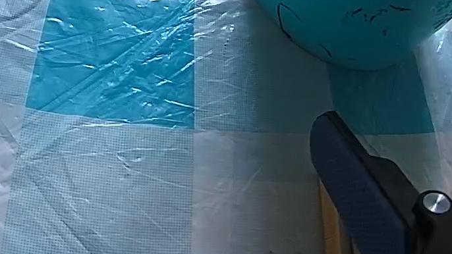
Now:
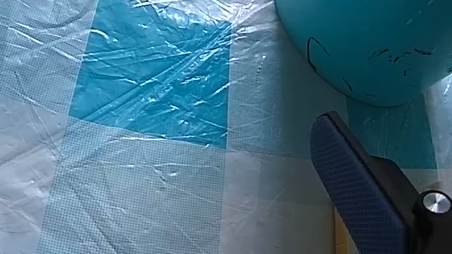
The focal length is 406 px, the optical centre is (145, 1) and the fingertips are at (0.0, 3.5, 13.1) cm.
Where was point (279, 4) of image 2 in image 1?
out of view
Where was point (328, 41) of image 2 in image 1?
[298, 6]
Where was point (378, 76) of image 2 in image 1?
[357, 38]
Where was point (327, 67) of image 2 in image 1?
[301, 33]
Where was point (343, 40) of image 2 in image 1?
[313, 3]
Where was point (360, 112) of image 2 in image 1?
[344, 79]
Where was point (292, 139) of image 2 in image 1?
[267, 114]
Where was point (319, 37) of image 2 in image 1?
[288, 2]
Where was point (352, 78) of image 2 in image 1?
[330, 43]
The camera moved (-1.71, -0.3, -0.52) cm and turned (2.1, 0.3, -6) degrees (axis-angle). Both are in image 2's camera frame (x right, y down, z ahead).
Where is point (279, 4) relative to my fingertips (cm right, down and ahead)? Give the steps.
In image 1: out of view, so can't triangulate
Depth ≈ 17.4 cm
Right of the camera ≈ 6.0 cm
Down from the camera ≈ 0.1 cm
From the fingertips = (right, down, depth) − fingertips = (6.0, 0.1, 17.4) − (0.0, 3.5, 13.1) = (6.0, -3.4, 4.3) cm
Would closing now pinch that exact spot? no
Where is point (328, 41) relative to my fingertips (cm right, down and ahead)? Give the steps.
In image 1: (298, 6)
Lens distortion: too large to triangulate
Depth ≈ 14.7 cm
Right of the camera ≈ 7.2 cm
Down from the camera ≈ 1.6 cm
From the fingertips = (right, down, depth) − fingertips = (7.2, 1.6, 14.7) − (0.0, 3.5, 13.1) = (7.2, -1.9, 1.6) cm
Would closing now pinch that exact spot? no
